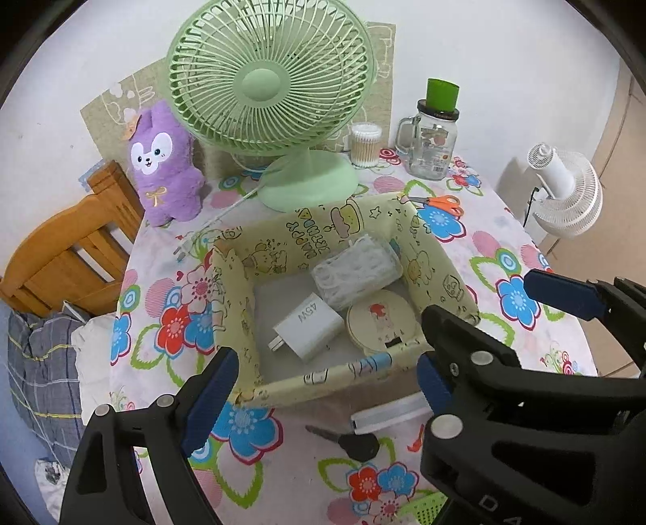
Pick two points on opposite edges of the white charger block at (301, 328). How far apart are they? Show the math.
Actual span: about 4.6 cm
Edge pixels: (288, 315), (322, 349)
Span in pixels = sqrt((322 - 288)^2 + (349 - 315)^2) = 48 px
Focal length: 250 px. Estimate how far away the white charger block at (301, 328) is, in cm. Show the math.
Distance = focal length * actual span / span in pixels = 250 * 4.6 / 48 = 24.0 cm
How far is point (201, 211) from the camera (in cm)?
39.3
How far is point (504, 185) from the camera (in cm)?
64.5
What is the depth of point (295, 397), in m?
0.146
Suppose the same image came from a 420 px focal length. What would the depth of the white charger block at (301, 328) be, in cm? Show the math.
Distance = focal length * actual span / span in pixels = 420 * 4.6 / 48 = 40.2 cm
